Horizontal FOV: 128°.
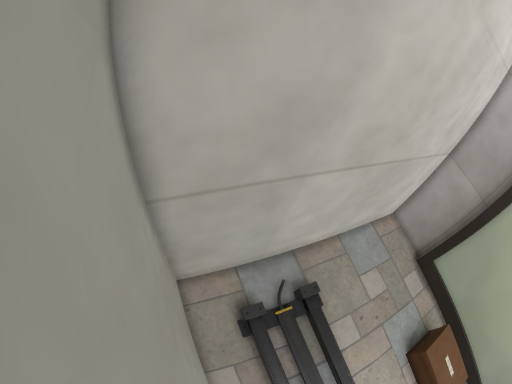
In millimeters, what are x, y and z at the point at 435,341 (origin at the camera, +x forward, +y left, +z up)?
(545, -681, -567)

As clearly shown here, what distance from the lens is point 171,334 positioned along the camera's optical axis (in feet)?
0.795

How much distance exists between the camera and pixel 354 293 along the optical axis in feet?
2.500

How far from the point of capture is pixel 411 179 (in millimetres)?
743

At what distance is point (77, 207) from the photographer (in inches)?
3.07

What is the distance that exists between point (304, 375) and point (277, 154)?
2.162 ft

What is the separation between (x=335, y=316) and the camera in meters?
0.697

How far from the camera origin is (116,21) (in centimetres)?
12.8

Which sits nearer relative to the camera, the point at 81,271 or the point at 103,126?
the point at 81,271

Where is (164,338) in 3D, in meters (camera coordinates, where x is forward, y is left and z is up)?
(0.190, 0.095, -0.152)

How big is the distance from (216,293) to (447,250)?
3.155 ft

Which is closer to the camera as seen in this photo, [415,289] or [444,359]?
[444,359]

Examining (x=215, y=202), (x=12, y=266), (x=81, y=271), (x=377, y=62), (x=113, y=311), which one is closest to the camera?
(x=12, y=266)

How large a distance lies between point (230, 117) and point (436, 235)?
1067 millimetres

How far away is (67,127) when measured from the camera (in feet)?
0.238

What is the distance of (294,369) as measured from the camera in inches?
22.25

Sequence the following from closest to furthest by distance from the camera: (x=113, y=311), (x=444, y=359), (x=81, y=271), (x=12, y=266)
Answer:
(x=12, y=266)
(x=81, y=271)
(x=113, y=311)
(x=444, y=359)

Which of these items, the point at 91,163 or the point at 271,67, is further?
the point at 271,67

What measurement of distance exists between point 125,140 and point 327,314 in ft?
2.585

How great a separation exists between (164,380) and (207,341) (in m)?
0.558

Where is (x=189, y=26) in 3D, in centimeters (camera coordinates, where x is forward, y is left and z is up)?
(16.0, 5.9, 14.6)

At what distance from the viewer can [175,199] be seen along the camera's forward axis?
1.154 ft

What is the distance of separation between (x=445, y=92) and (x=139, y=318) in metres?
0.650
